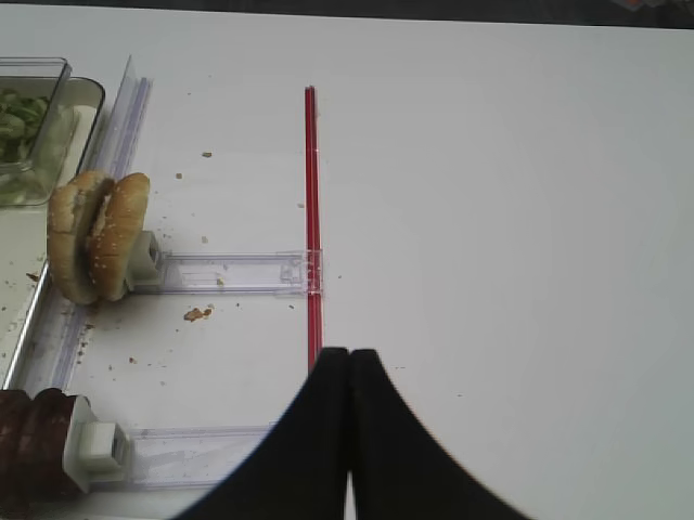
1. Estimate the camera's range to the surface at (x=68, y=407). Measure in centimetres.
About 27.3cm from the camera.
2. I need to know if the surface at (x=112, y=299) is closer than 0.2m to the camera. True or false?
False.
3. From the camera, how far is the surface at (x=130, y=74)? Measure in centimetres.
52.4cm from the camera.
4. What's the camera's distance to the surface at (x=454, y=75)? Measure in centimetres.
I'd estimate 57.3cm.
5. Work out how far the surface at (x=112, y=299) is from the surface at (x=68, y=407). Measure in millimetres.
approx 81mm
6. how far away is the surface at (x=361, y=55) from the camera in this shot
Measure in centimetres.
The camera is 58.0cm from the surface at (x=361, y=55).
